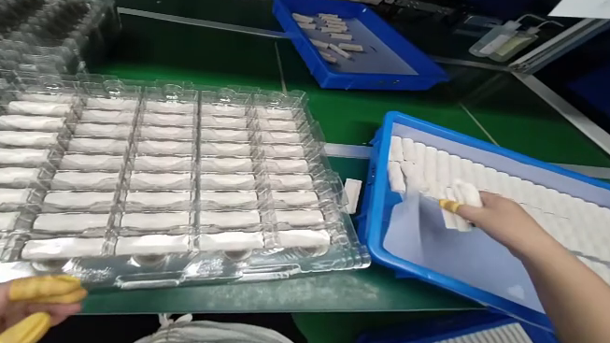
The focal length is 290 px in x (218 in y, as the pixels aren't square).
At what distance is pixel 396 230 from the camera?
520 mm

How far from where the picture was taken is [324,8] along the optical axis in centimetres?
92.8

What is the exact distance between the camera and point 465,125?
1021 mm

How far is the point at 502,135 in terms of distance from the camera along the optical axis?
4.986 ft

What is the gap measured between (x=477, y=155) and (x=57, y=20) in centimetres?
97.5

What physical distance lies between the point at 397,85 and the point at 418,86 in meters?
0.071

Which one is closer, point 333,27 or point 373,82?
point 373,82

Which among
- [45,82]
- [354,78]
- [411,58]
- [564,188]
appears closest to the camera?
[45,82]

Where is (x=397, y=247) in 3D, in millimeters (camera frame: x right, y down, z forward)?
(125, 133, 502)

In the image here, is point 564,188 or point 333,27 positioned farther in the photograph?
point 333,27

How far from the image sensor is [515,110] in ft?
4.207

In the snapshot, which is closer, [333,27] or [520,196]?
[520,196]

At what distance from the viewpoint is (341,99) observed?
0.766m

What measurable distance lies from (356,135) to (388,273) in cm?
39.7

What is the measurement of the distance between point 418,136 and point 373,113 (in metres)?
0.181

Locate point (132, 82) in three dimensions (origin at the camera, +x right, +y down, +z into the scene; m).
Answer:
(-0.281, -0.188, 0.408)

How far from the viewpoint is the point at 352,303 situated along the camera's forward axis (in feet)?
1.596

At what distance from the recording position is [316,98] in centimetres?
74.8

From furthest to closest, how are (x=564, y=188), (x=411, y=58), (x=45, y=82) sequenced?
(x=411, y=58) → (x=564, y=188) → (x=45, y=82)

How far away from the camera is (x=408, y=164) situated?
652mm

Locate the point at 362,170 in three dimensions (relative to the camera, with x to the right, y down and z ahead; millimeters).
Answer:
(105, -8, 607)

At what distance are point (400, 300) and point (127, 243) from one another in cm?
39.0

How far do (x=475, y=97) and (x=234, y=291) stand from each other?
1412 mm
